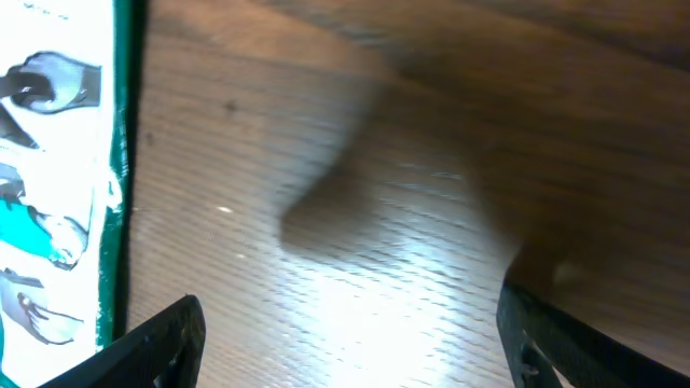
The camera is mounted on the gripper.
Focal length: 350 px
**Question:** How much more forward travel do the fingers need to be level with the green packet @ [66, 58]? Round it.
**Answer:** 2in

